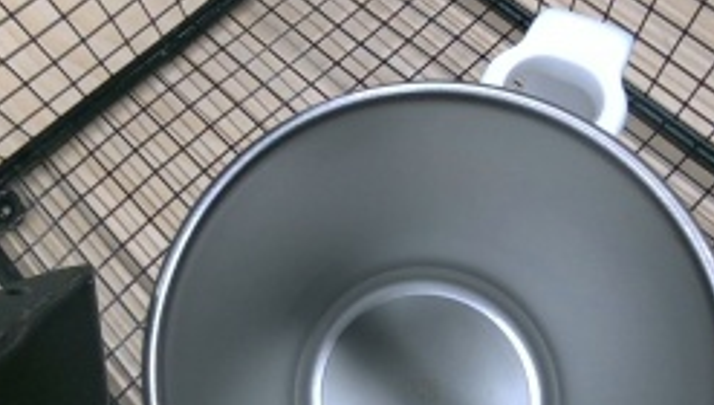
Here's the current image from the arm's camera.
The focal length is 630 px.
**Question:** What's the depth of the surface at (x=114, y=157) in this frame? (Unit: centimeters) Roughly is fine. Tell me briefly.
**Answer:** Relative to the camera, the surface at (x=114, y=157) sits at a depth of 23 centimeters.

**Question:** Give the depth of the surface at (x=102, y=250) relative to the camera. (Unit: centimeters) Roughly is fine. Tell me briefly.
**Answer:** The depth of the surface at (x=102, y=250) is 22 centimeters.

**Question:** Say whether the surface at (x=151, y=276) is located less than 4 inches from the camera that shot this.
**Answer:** no

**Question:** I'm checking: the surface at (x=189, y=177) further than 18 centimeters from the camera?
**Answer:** yes

